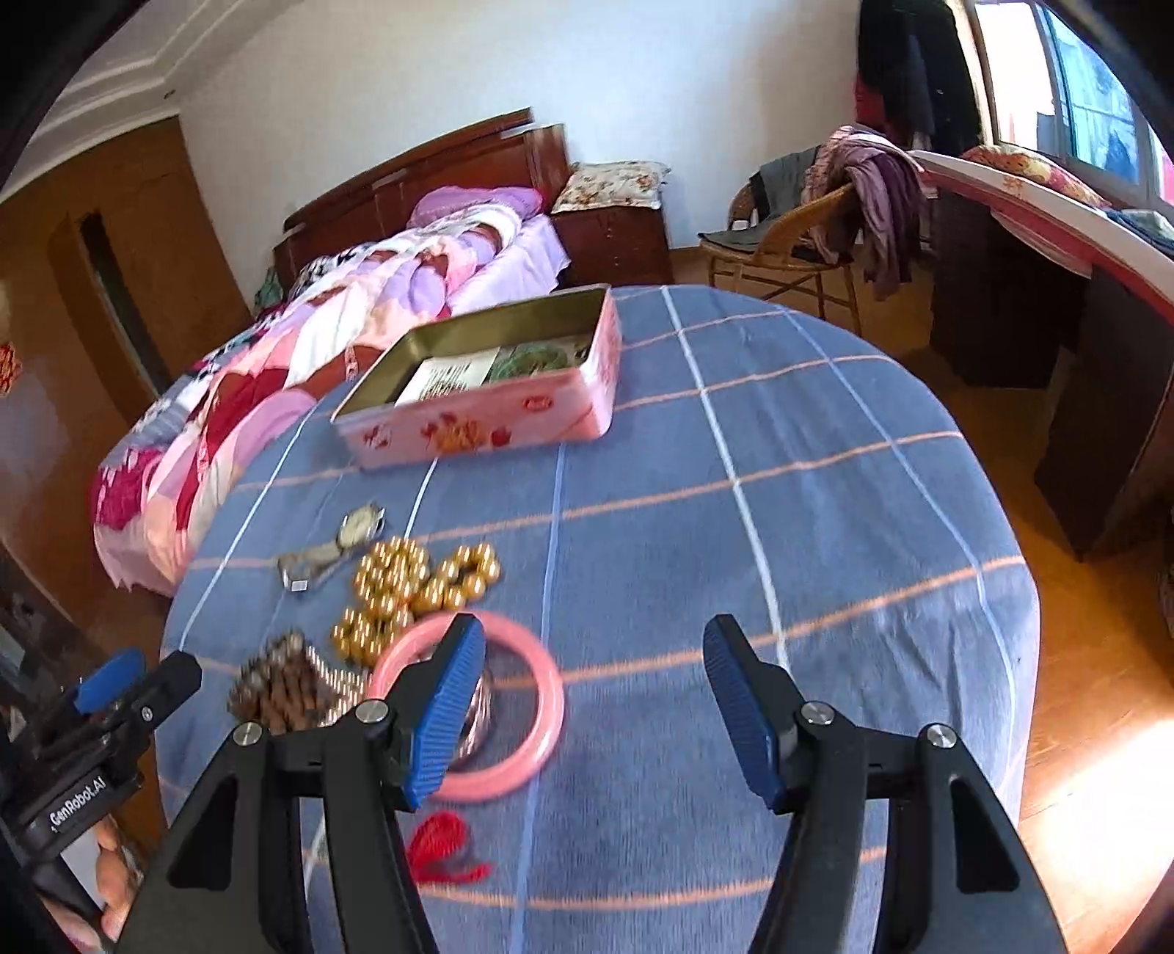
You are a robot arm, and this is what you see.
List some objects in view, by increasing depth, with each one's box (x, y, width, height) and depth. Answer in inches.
- red yarn: [406, 811, 86, 73]; 4.4 in
- pink bangle: [368, 611, 197, 192]; 5.2 in
- bed: [156, 286, 883, 668]; 8.5 in
- pink tin box: [331, 285, 290, 184]; 9.9 in
- wicker chair: [701, 183, 161, 153]; 36.7 in
- bed: [91, 109, 478, 486]; 58.9 in
- purple pillow: [406, 186, 136, 42]; 67.2 in
- wooden nightstand: [552, 206, 121, 80]; 73.2 in

